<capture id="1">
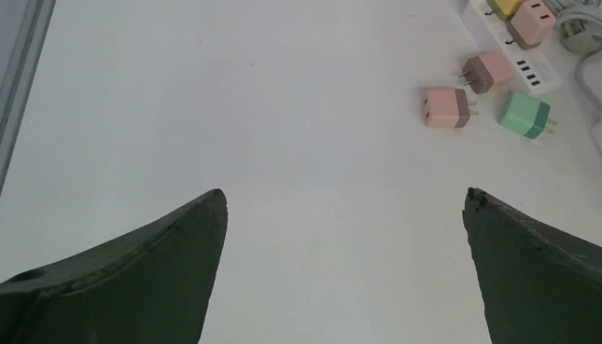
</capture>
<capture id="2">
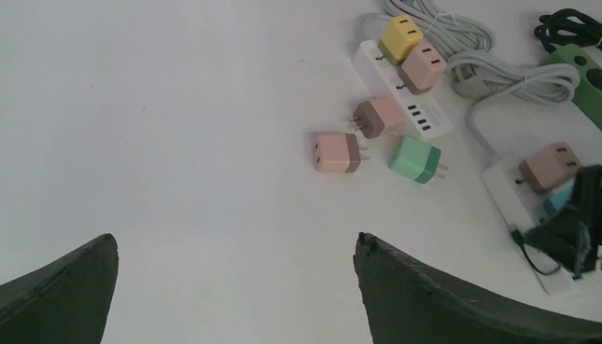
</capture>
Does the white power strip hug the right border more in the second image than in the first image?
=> no
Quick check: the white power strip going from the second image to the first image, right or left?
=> right
